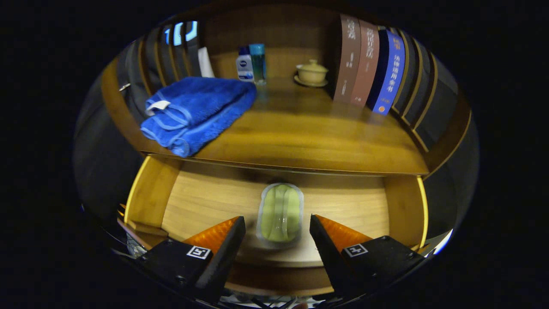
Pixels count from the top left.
- Could you tell me how far apart point [261, 159] and point [266, 80] really are? I need it in millimeters.
- 309mm or so.
- Could you tell me how far apart the folded blue towel @ [197, 112] and the countertop @ [309, 137] really are? I need it in millimeters.
- 152mm or so.
- Could you tell me how far apart the saucer @ [311, 84] and the wooden drawer @ [206, 201] really are? I need it in millimeters.
- 370mm or so.
